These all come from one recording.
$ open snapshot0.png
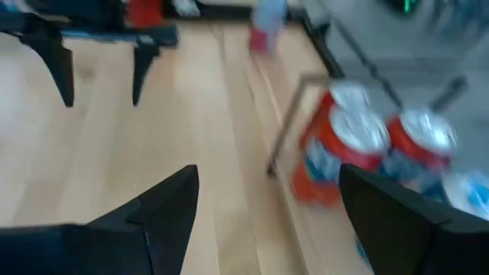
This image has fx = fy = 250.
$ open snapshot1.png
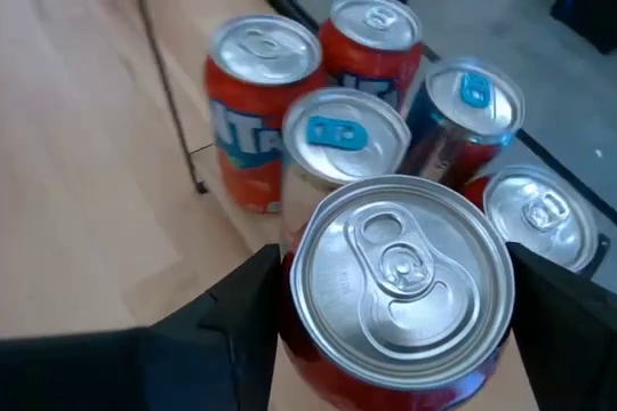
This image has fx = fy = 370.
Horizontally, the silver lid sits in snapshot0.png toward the right.
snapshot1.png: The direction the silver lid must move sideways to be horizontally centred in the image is left.
